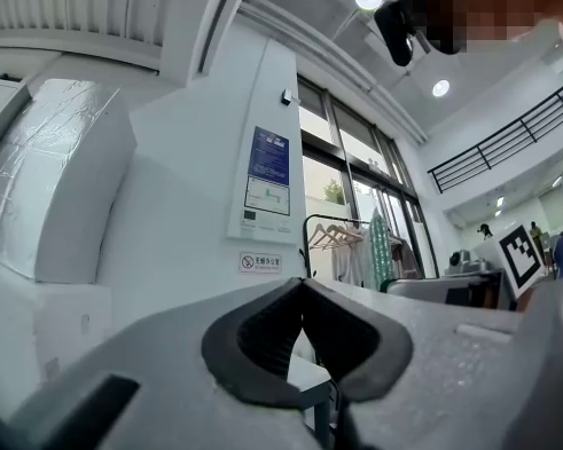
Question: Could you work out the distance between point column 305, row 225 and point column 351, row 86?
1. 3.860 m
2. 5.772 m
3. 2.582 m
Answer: 1

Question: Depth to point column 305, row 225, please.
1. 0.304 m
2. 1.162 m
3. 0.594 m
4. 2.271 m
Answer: 2

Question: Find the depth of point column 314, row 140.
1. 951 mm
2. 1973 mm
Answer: 2

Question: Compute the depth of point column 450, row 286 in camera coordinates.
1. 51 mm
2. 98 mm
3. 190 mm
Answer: 2

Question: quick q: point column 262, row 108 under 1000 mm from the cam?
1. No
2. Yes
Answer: 1

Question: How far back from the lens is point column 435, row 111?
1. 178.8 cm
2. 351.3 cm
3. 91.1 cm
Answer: 2

